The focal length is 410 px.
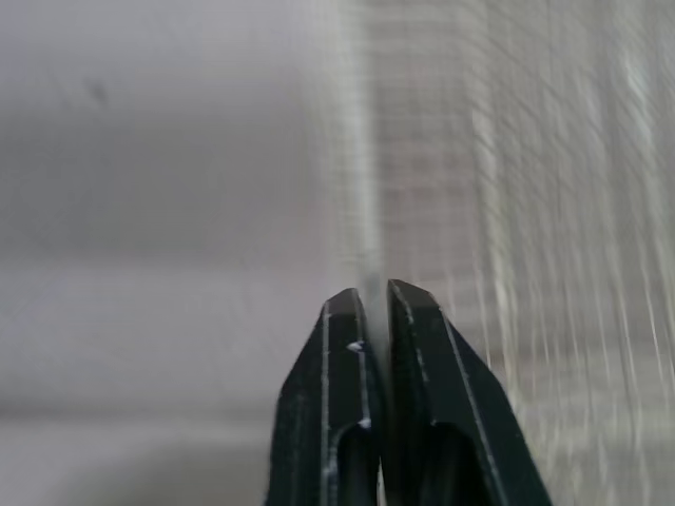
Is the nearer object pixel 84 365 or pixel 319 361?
pixel 319 361

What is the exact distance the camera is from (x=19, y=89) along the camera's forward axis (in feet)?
0.50

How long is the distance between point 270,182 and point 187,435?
0.331 feet

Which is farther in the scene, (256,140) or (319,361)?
(256,140)

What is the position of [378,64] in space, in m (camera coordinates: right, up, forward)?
(0.018, 0.078, 0.169)

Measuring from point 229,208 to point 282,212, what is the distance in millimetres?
20

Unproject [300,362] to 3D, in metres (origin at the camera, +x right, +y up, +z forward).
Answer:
(-0.005, -0.017, 0.067)

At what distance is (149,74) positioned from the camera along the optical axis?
158 millimetres

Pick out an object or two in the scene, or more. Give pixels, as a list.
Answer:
- thin basket wire (369, 272)

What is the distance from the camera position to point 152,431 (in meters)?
0.15

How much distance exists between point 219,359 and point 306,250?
53mm

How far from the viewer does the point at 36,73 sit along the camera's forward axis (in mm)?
153

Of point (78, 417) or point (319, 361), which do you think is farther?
point (78, 417)

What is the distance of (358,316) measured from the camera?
74mm

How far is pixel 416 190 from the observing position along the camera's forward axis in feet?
0.56

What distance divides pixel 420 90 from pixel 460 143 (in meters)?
0.03

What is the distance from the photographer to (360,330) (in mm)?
71

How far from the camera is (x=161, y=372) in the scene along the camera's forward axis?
15.6cm
